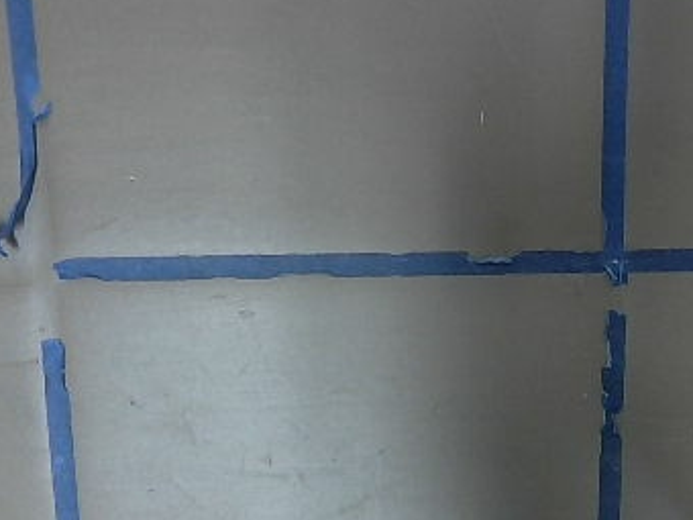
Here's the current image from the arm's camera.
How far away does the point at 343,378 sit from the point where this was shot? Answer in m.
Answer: About 0.416 metres from the camera.
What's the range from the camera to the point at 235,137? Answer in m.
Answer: The point at 235,137 sits about 0.407 metres away.
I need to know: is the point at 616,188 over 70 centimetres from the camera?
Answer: No.
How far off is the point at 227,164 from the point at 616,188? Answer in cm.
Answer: That's roughly 16.4 centimetres.
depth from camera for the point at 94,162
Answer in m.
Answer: Roughly 0.413 metres from the viewpoint.
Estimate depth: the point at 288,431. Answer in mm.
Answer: It's 421 millimetres away.
